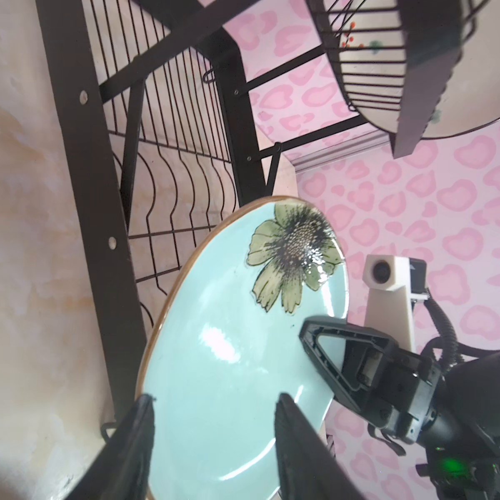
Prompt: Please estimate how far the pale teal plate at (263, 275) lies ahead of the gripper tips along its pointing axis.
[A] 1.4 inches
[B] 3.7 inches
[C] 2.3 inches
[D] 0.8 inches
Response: B

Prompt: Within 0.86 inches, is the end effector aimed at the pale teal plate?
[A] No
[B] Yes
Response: A

